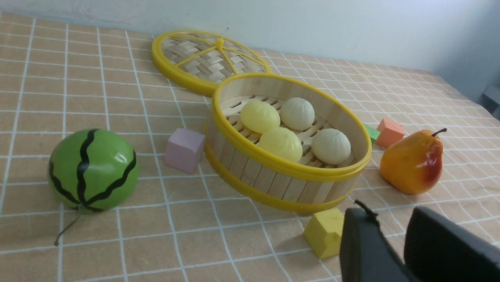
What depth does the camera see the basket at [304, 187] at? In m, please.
The range from the camera to the basket at [304, 187] is 0.393 m.

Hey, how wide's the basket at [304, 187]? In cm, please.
For the basket at [304, 187], the width is 19.7 cm.

